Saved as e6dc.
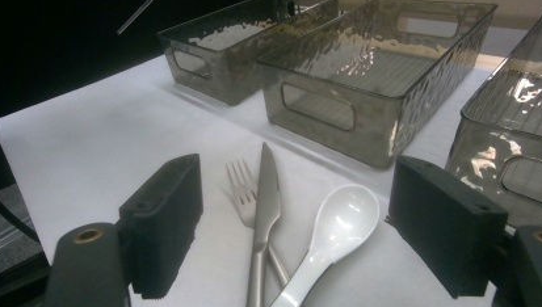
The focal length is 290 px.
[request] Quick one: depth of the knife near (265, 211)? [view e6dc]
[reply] About 9.0 inches
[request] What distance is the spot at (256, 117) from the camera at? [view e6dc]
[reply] About 13.9 inches
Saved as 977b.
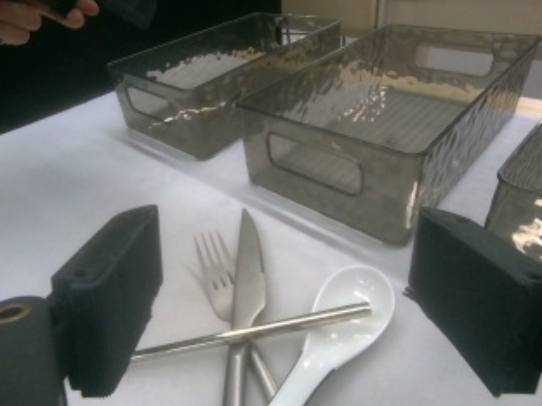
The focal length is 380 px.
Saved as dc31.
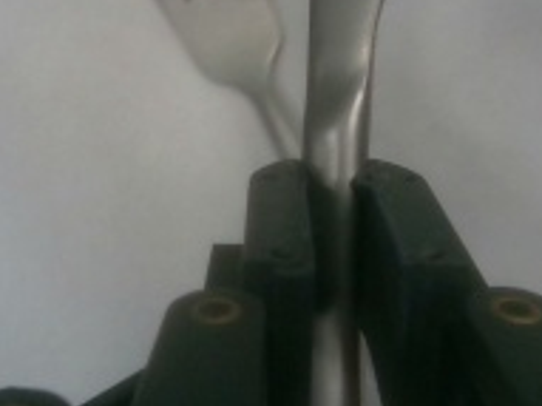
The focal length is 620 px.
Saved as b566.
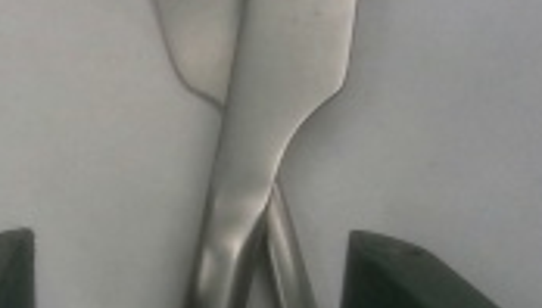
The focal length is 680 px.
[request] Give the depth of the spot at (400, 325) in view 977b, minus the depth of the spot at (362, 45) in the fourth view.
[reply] 3.1 inches
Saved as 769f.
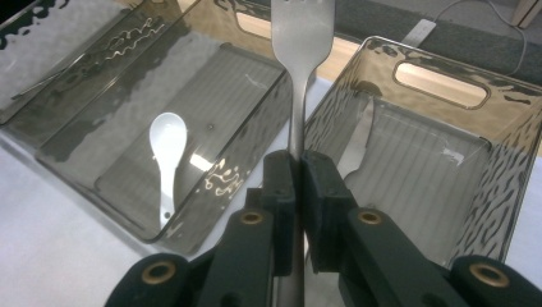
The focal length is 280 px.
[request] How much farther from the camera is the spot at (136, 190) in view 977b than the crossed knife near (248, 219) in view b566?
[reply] 9.0 inches
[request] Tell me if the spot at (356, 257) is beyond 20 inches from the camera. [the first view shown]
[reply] No
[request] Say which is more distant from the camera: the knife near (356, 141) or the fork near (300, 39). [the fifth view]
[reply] The knife
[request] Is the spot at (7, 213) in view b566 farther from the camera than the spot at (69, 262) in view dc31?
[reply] No
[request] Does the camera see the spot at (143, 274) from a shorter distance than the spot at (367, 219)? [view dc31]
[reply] No
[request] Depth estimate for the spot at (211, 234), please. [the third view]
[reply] About 5.7 inches
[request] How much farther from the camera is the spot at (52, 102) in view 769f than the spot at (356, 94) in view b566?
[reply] 6.1 inches
